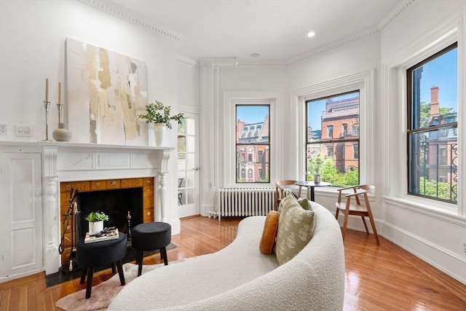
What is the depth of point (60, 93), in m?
2.520
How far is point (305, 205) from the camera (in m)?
1.773
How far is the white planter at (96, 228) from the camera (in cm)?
220.1
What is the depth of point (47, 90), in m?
2.422
